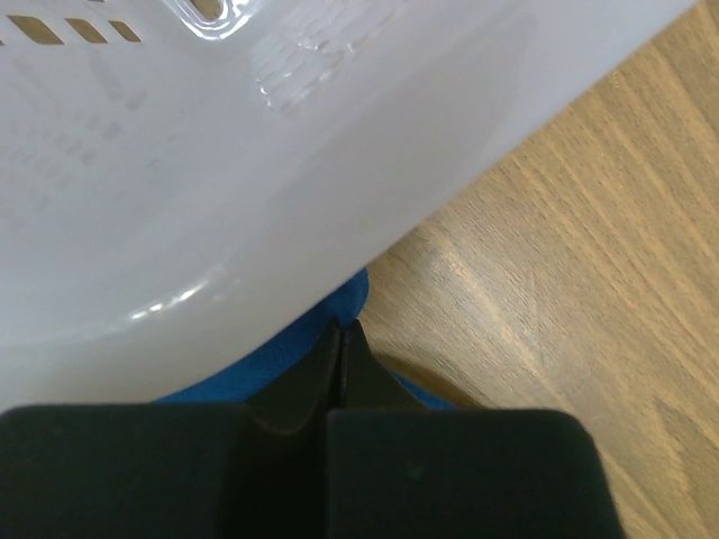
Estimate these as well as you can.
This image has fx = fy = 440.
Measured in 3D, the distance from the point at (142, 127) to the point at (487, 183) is 10.6 cm.
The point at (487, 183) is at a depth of 14.1 cm.
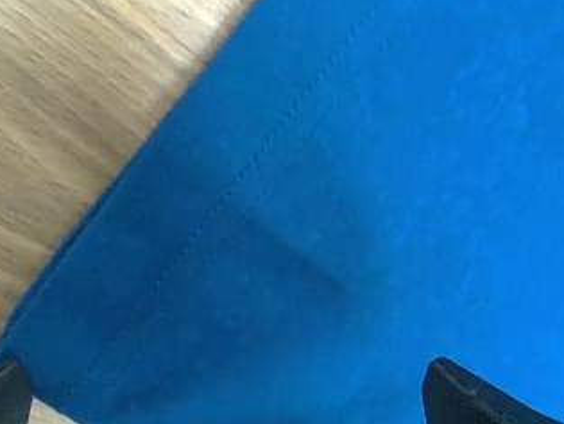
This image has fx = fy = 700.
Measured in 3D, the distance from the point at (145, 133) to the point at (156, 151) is 0.4 cm.
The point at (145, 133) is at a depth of 14.0 cm.
